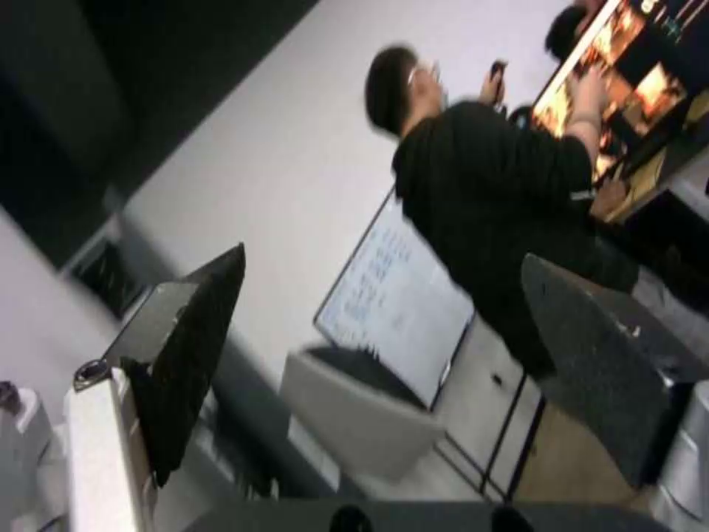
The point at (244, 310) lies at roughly 103.1 in from the camera.
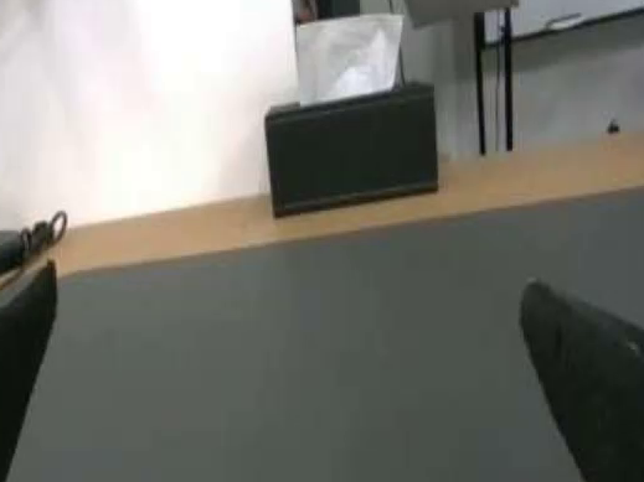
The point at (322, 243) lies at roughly 23.8 in from the camera.
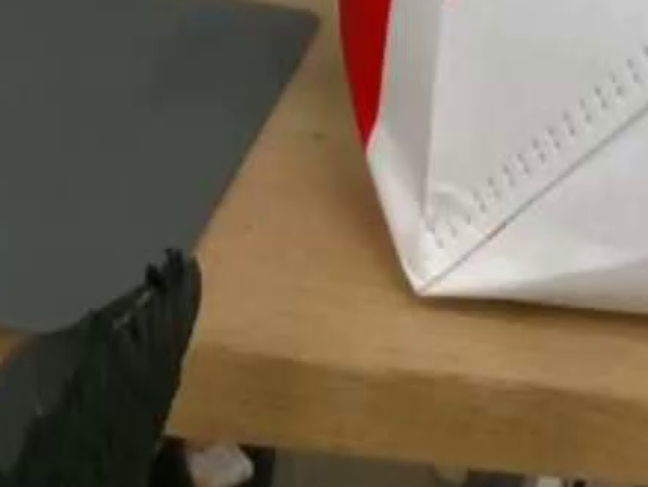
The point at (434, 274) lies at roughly 7.9 in from the camera.
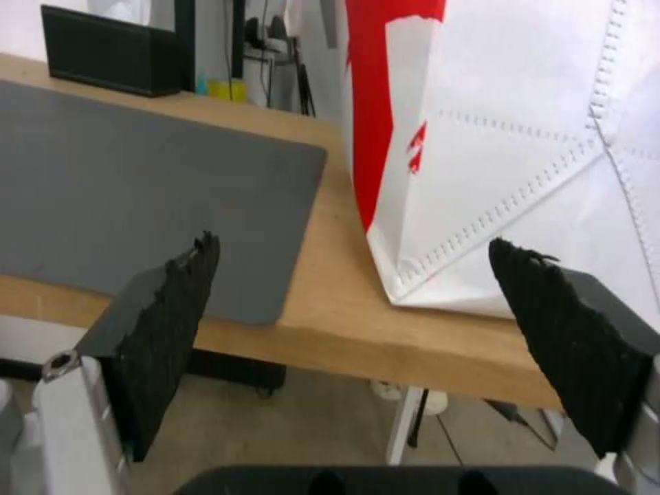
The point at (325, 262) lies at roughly 9.8 in from the camera.
